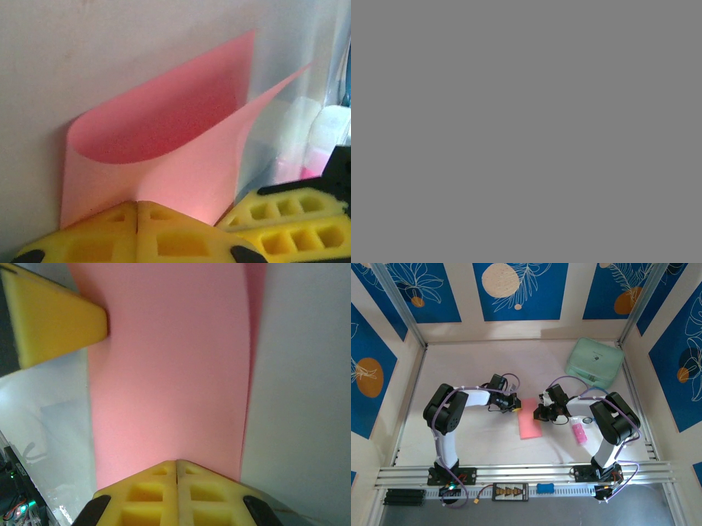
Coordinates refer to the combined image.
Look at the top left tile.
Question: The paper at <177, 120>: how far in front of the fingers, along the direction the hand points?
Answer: About 1.7 centimetres.

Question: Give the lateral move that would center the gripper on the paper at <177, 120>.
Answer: Right: 1.3 centimetres.

